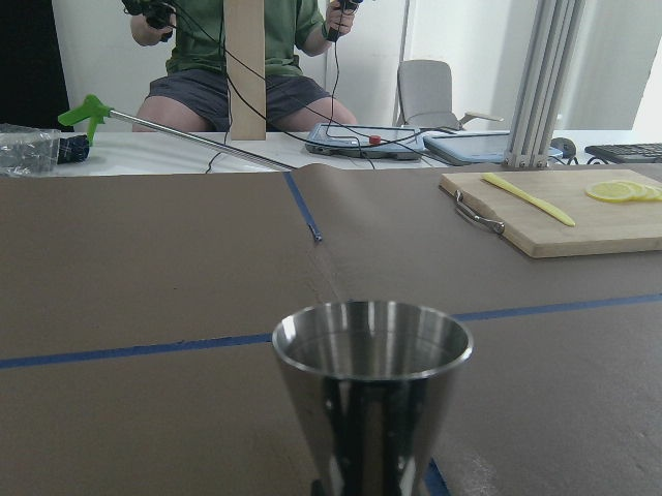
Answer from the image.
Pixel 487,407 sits 308 mm from the camera.
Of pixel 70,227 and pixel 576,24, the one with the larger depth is pixel 576,24.
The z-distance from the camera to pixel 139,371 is 324 mm.
